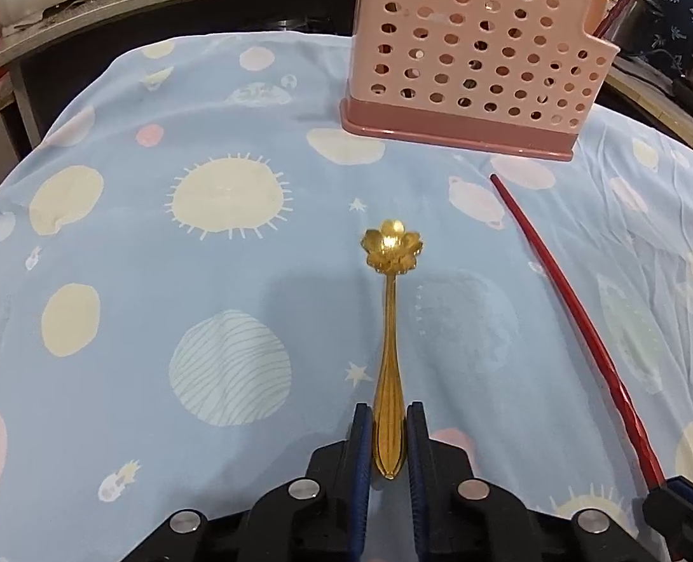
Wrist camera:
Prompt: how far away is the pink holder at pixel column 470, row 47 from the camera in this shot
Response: Depth: 20.3 cm.

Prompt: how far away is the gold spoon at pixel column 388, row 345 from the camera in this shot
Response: Depth: 15.3 cm.

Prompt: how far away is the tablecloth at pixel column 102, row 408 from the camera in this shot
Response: Depth: 12.4 cm.

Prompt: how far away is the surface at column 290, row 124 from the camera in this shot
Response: Depth: 24.8 cm.

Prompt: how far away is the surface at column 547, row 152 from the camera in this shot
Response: Depth: 26.4 cm.

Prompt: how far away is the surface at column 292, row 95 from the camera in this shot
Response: Depth: 27.7 cm.

